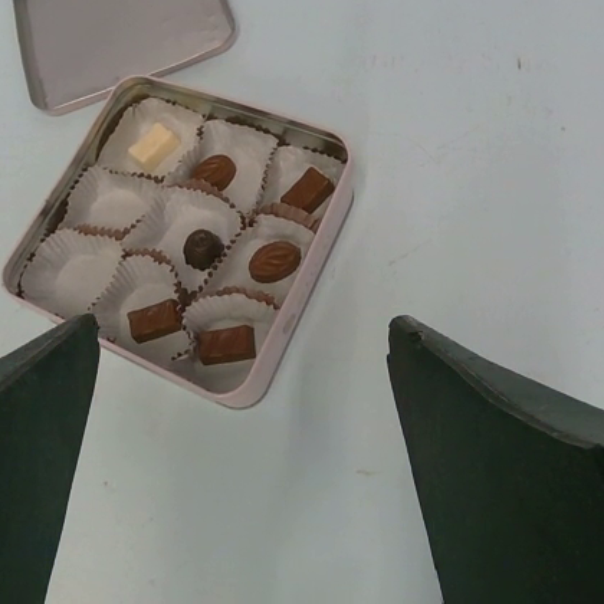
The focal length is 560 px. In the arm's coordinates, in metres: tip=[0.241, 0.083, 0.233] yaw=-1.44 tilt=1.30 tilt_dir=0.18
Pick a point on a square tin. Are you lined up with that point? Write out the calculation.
Square tin: pixel (268, 381)
Spot straight below the gripper: (312, 427)
Gap right in the picture ≈ -0.026 m
Gap up in the picture ≈ 0.027 m
Picture right, in the arm's axes = (cos(yaw), sin(yaw)) = (cos(-1.44), sin(-1.44)) = (0.130, -0.991)
Picture up, in the arm's axes = (-sin(yaw), cos(yaw)) = (0.991, 0.130)
Move = gap right · picture right + gap up · picture up = -0.026 · (0.130, -0.991) + 0.027 · (0.991, 0.130) = (0.023, 0.029) m
Target = tip + move = (0.241, 0.083) + (0.023, 0.029) = (0.264, 0.112) m
Length of the move = √(0.023² + 0.029²) = 0.037 m
Lined up (within 0.02 m)? 0.037 ≥ 0.02, so no
